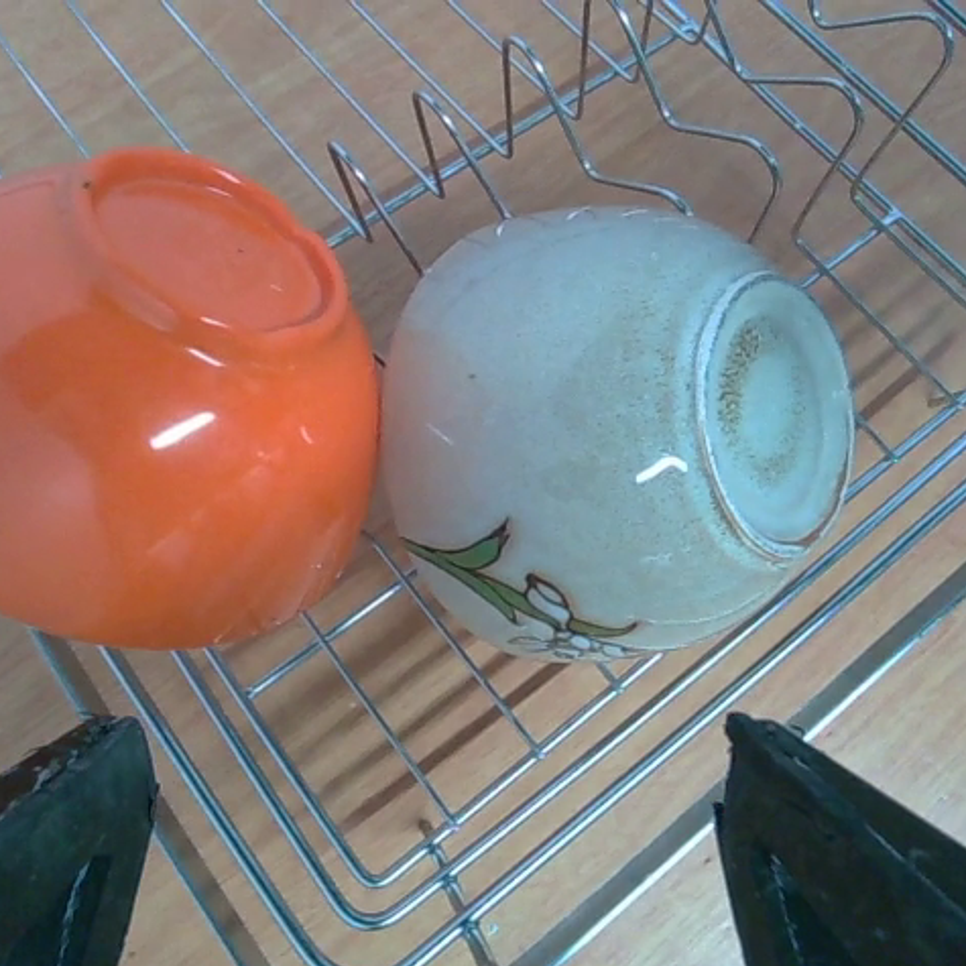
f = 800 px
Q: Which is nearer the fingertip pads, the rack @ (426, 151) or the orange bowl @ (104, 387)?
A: orange bowl
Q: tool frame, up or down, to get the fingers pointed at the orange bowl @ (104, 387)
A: up
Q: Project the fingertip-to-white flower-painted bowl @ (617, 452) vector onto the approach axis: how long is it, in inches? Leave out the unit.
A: 3
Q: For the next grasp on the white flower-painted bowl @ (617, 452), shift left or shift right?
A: right
